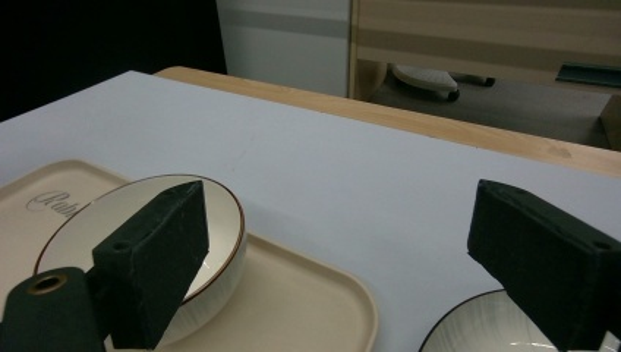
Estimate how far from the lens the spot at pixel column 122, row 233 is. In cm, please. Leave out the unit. 6.6
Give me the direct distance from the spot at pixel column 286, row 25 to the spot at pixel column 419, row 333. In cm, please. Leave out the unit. 146.9
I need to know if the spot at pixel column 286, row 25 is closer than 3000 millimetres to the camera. yes
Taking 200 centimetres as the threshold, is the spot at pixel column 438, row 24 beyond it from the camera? no
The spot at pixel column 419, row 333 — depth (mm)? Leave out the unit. 202
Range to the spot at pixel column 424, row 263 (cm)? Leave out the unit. 24.3
